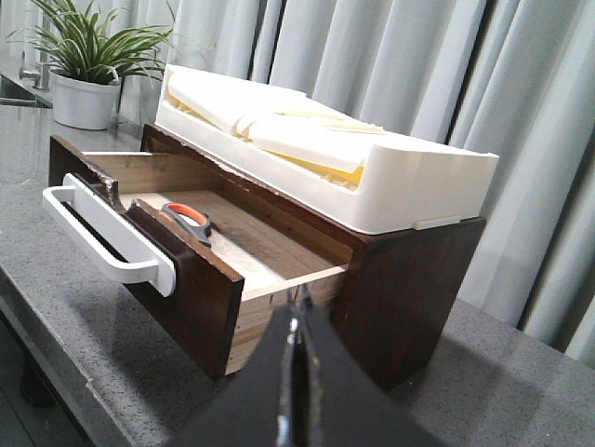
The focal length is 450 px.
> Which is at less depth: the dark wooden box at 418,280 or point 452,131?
dark wooden box at 418,280
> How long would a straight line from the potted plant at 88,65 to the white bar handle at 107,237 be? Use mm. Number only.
1026
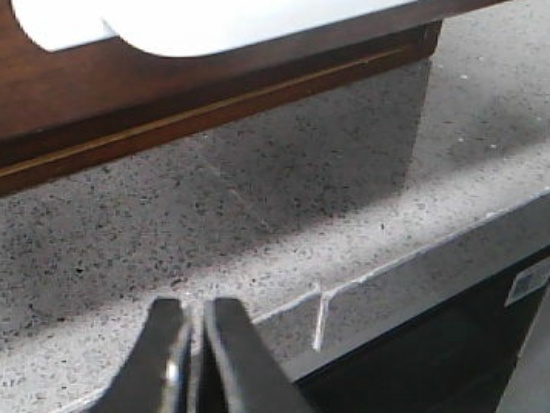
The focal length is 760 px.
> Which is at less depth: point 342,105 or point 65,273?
point 65,273
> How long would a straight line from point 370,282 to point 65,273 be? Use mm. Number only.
137
